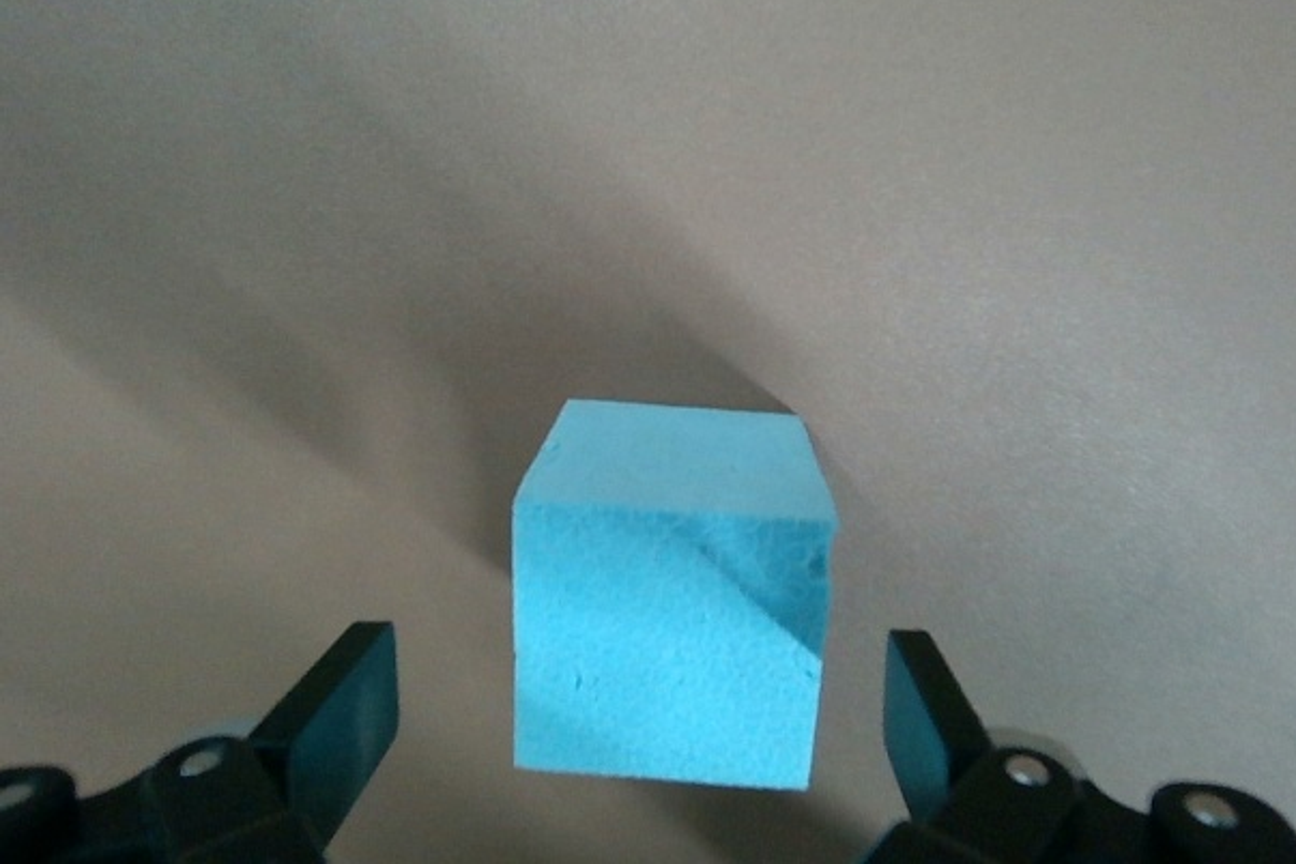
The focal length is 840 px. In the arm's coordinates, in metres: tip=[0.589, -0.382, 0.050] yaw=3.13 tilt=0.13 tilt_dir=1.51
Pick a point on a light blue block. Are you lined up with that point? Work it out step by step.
Light blue block: pixel (671, 617)
Where the gripper would land: (642, 672)
Error right in the image ≈ 0.006 m
Error up in the image ≈ 0.015 m
Image right, in the arm's axes = (cos(yaw), sin(yaw)) = (cos(3.13), sin(3.13)) = (-1.000, 0.012)
Image up, in the arm's axes = (-sin(yaw), cos(yaw)) = (-0.012, -1.000)
Move = error right × image right + error up × image up = 0.006 × (-1.000, 0.012) + 0.015 × (-0.012, -1.000) = (-0.006, -0.015) m
Target = tip + move = (0.589, -0.382) + (-0.006, -0.015) = (0.583, -0.397) m
Distance to move = √((-0.006)² + (-0.015)²) = 0.016 m
Lined up (within 0.02 m)? 0.016 < 0.02, so yes
